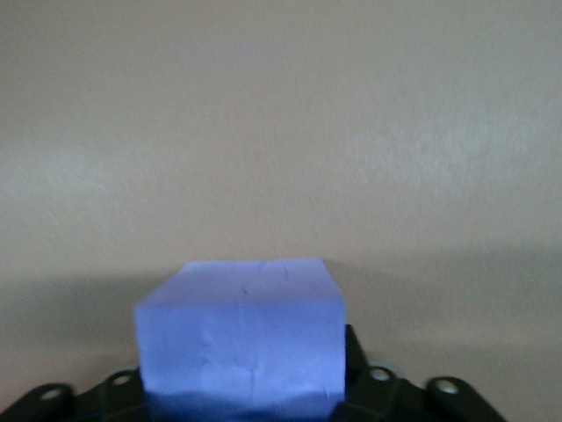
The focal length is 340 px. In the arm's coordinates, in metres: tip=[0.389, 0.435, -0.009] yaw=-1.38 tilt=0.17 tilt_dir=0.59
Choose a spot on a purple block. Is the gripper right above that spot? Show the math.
Purple block: at (241, 338)
Where the gripper would land: (260, 336)
Gap right in the image ≈ 0.003 m
Gap up in the image ≈ 0.021 m
Image right, in the arm's axes = (cos(yaw), sin(yaw)) = (cos(-1.38), sin(-1.38)) = (0.190, -0.982)
Image up, in the arm's axes = (-sin(yaw), cos(yaw)) = (0.982, 0.190)
Move = gap right · image right + gap up · image up = 0.003 · (0.190, -0.982) + 0.021 · (0.982, 0.190) = (0.021, 0.001) m
Goal = tip + move = (0.389, 0.435) + (0.021, 0.001) = (0.410, 0.436) m
Length of the move = √(0.021² + 0.001²) = 0.021 m
Lined up (within 0.02 m)? 0.021 ≥ 0.02, so no
